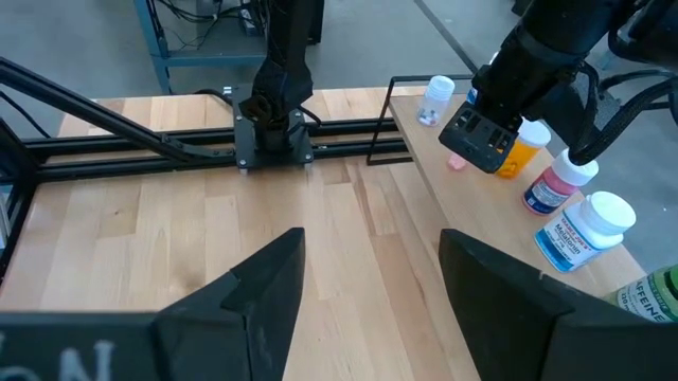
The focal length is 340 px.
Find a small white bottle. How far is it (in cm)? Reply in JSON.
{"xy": [434, 105], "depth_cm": 45.3}
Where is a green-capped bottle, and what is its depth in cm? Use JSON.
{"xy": [648, 297], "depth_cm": 28.0}
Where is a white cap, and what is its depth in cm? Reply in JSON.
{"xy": [573, 174], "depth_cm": 34.5}
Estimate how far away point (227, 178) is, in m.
0.559
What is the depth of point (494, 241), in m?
0.368
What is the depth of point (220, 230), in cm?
49.9
